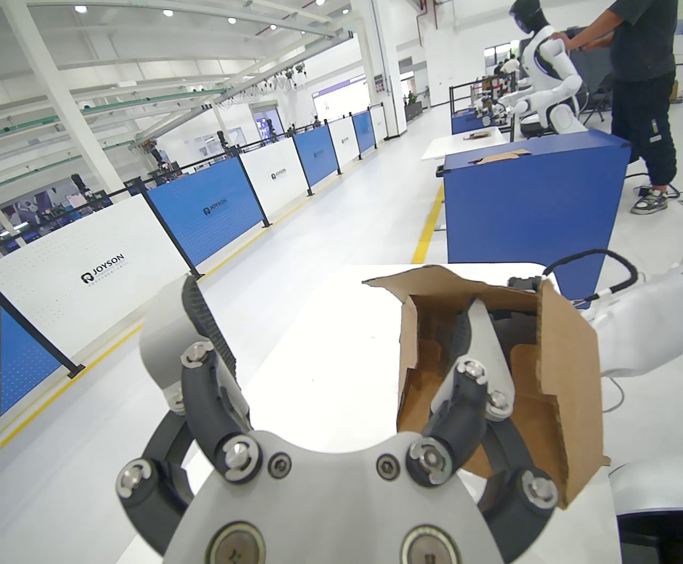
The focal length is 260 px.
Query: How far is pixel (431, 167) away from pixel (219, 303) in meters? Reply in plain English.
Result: Roughly 3.77 meters in a straight line.
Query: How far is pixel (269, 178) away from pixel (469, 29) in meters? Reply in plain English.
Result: Roughly 6.21 meters in a straight line.
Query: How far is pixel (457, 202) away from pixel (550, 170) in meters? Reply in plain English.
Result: Roughly 0.33 meters in a straight line.
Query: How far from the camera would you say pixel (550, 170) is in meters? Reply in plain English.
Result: 0.88 meters or so.
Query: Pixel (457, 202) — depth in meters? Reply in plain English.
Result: I'd estimate 1.06 meters.
